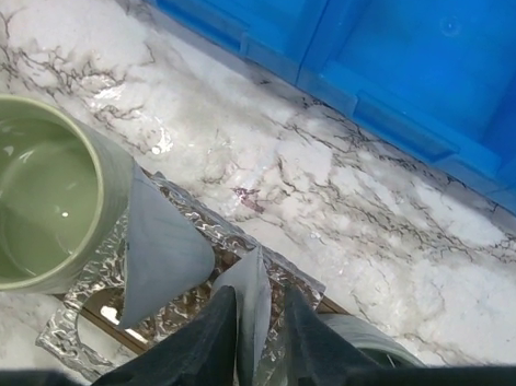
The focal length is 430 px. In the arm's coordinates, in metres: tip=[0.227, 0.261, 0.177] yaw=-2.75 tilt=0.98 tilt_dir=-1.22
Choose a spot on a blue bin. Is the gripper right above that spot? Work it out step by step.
Blue bin: pixel (489, 75)
Going straight down, the gripper lands at: (260, 296)
Error right in the image ≈ 0.181 m
Error up in the image ≈ 0.164 m
Image right, in the arm's axes = (cos(yaw), sin(yaw)) = (cos(-2.75), sin(-2.75)) = (-0.924, -0.382)
Image up, in the arm's axes = (-sin(yaw), cos(yaw)) = (0.382, -0.924)
Move = error right * image right + error up * image up = 0.181 * (-0.924, -0.382) + 0.164 * (0.382, -0.924) = (-0.105, -0.221) m
Target = tip + move = (0.227, 0.261) + (-0.105, -0.221) = (0.122, 0.040) m
Distance to move = sqrt((-0.105)^2 + (-0.221)^2) = 0.245 m
Lined up (within 0.02 m)? 0.245 >= 0.02, so no
